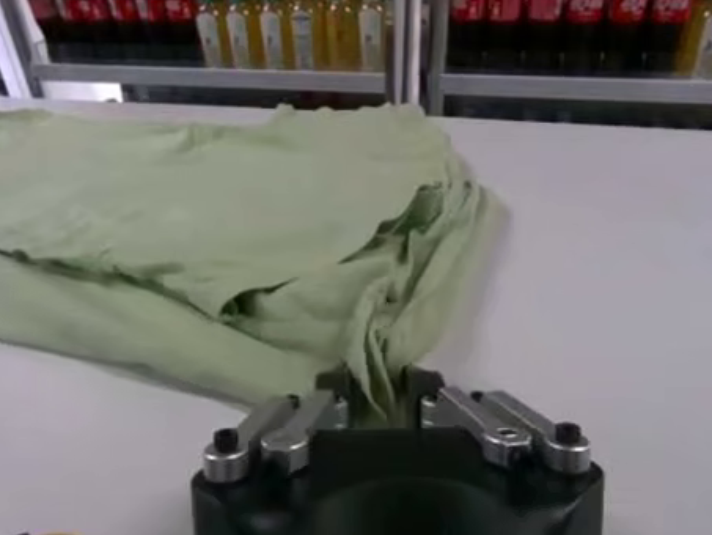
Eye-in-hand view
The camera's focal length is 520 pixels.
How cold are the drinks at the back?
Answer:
The photo can't show how cold the drinks are, so I can't tell.
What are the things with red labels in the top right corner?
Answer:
Bottles of dark soda
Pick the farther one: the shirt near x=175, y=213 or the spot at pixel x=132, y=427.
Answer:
shirt near x=175, y=213
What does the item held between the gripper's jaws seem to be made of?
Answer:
It seems to be made of soft fabric.
